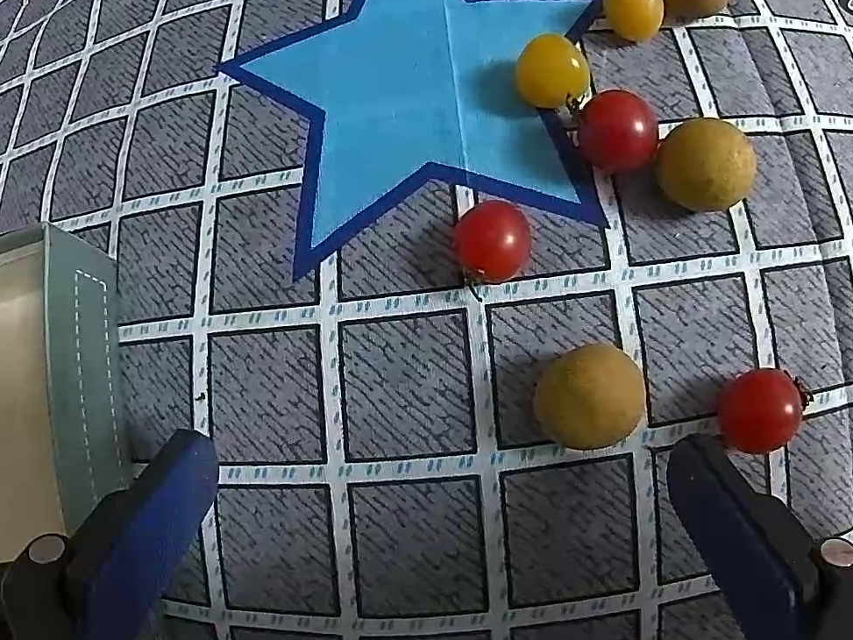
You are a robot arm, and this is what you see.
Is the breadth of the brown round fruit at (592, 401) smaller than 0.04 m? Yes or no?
yes

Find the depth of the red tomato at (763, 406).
Measured from the camera, the red tomato at (763, 406) is 0.109 m away.

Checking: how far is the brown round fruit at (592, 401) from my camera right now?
Relative to the camera, the brown round fruit at (592, 401) sits at a depth of 0.112 m.

